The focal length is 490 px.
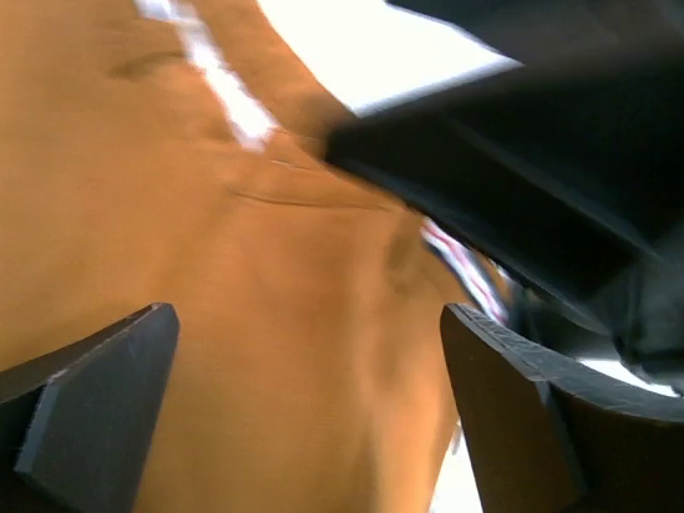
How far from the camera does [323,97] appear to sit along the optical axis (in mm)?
251

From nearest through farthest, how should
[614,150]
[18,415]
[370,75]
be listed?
1. [18,415]
2. [614,150]
3. [370,75]

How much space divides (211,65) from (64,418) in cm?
17.5

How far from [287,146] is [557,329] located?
207 millimetres

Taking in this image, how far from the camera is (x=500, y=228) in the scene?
11.8 cm

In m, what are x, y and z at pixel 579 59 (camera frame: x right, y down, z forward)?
(0.042, -0.035, 0.087)

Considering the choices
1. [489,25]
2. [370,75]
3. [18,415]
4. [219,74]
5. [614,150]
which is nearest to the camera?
[18,415]

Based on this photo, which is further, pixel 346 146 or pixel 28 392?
pixel 346 146

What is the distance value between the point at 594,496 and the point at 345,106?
22.8 cm

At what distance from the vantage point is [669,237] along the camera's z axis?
0.321 ft

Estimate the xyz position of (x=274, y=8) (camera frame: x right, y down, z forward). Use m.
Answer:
(-0.034, -0.123, 0.240)

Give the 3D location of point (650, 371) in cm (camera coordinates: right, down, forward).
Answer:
(16.0, 6.0, 25.6)

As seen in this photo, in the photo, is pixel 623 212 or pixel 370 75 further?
pixel 370 75

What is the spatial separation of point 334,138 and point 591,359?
258 millimetres

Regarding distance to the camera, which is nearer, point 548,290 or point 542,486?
point 542,486

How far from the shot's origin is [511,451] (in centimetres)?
9.7

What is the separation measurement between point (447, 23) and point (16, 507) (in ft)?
0.601

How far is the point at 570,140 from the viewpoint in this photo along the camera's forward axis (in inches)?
3.85

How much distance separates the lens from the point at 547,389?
0.271ft

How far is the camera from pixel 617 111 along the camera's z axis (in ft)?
0.300

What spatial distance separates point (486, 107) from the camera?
0.322 ft

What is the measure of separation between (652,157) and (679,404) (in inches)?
1.88

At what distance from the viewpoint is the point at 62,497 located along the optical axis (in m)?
0.084
